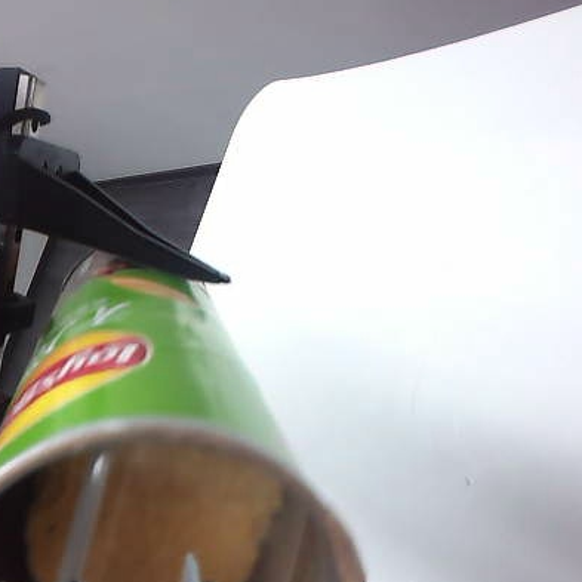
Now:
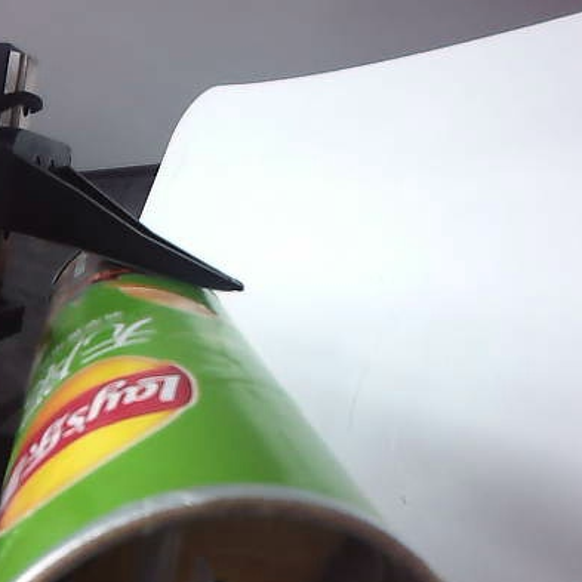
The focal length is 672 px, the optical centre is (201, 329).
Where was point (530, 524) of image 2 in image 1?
out of view
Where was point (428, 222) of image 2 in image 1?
[486, 208]
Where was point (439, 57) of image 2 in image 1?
[495, 41]
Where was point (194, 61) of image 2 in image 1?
[253, 57]
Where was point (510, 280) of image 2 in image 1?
[570, 264]
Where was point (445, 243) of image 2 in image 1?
[503, 229]
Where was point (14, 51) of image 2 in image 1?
moved
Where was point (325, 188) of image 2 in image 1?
[381, 179]
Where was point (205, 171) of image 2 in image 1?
[263, 166]
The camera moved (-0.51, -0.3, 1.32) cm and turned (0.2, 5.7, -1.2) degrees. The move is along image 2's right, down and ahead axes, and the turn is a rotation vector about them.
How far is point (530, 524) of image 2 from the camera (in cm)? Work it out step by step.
Same point in image 1: out of view, so can't triangulate
Depth ~ 27.7 cm
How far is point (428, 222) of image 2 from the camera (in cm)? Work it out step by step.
Same point in image 1: (486, 208)
Lens distortion: small
With the camera's turn undone = (486, 208) rotated by (-0.2, -5.7, 1.2) degrees = (412, 220)
Disparity in x = 412 - 428 = -16 px
Pixels from centre = 412 - 201 = 211 px
Depth = (focal length * move right - pixels from centre * move ahead) / disparity = (672 * (-0.51) - 211 * 1.32) / (-16) = (-342.72 - 278.52) / (-16) = -621.24 / (-16) = 38.8 cm
